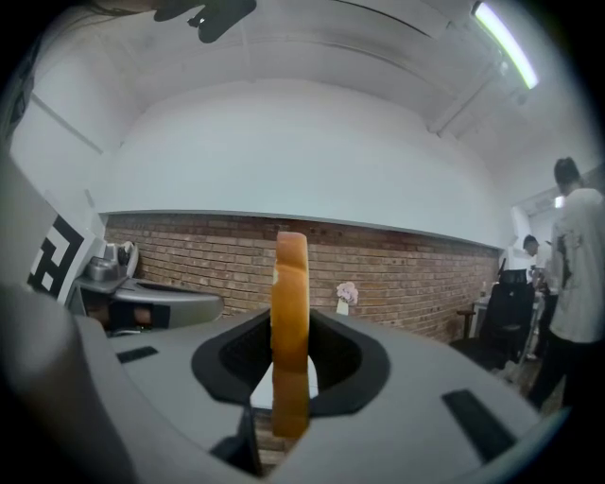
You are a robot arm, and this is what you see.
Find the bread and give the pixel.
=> x=290, y=283
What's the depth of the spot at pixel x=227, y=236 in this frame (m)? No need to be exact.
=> 0.89 metres.
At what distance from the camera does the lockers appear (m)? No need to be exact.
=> Not in this picture.
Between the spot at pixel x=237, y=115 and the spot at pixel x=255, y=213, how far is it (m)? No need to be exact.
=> 0.86 metres.
